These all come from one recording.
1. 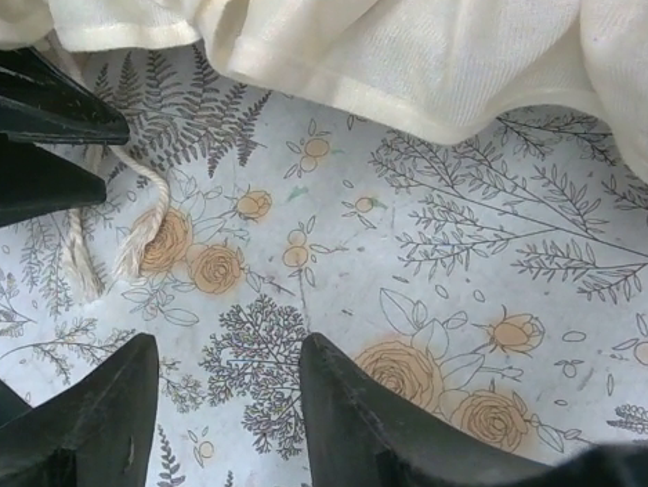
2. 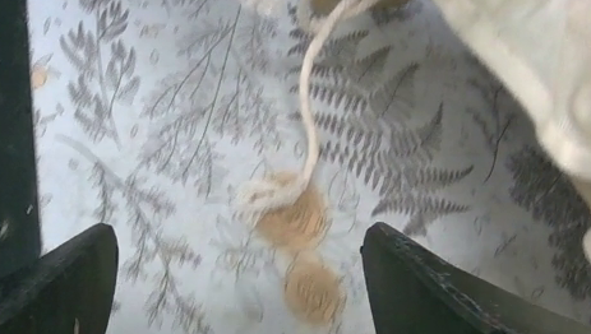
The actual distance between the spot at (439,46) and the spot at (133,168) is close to 22 cm.
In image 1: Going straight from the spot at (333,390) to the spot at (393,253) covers 19 cm.
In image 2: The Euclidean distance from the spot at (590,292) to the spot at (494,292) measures 25 cm.
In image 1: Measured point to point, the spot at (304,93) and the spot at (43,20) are 13 cm apart.
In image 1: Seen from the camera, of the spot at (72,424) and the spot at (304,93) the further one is the spot at (304,93).
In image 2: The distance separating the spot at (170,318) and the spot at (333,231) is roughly 9 cm.
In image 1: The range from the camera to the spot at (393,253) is 29 cm.
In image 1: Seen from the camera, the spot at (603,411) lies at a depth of 24 cm.
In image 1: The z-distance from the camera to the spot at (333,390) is 10 cm.
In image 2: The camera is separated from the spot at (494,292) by 10 cm.
